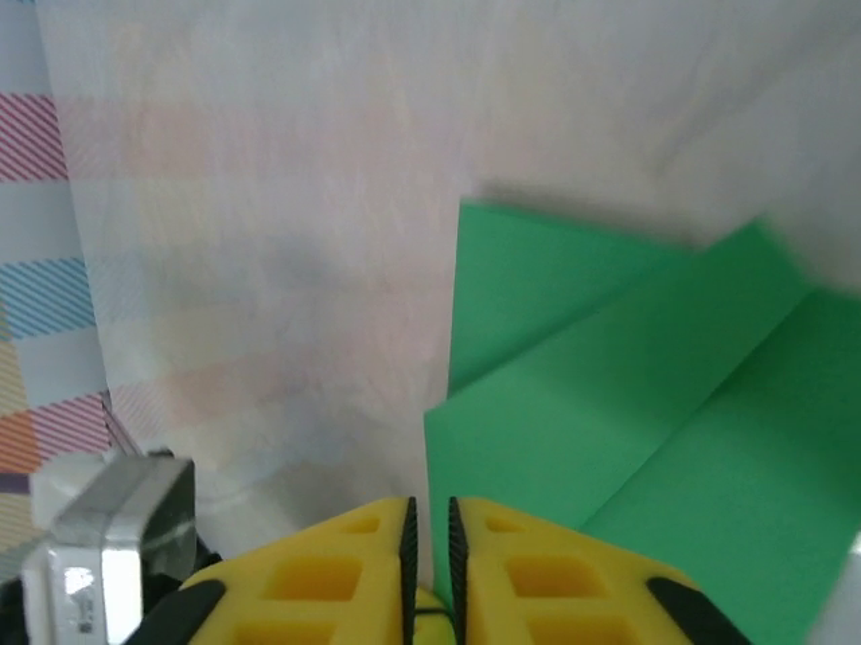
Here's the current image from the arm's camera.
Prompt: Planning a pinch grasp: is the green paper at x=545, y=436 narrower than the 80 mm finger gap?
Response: yep

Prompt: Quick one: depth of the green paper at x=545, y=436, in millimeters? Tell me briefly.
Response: Approximately 134 mm.

